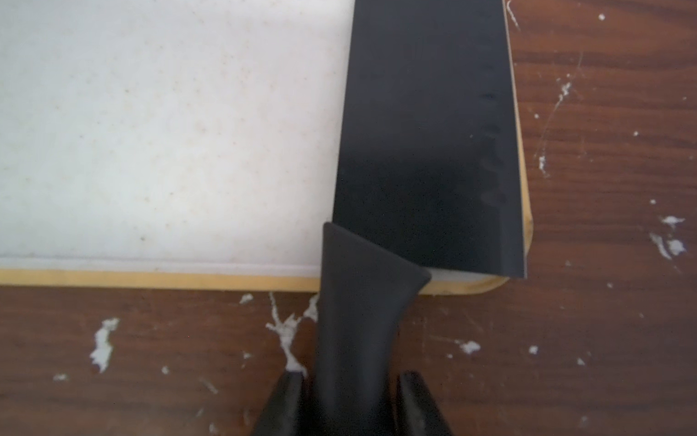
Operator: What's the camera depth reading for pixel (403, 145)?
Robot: 11.6 centimetres
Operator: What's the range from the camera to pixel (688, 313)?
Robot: 12.2 centimetres
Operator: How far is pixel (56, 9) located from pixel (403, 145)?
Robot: 14.8 centimetres
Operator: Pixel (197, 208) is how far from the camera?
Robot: 10.7 centimetres
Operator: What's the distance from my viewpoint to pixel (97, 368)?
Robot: 9.6 centimetres
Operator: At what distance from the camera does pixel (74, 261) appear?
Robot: 9.9 centimetres
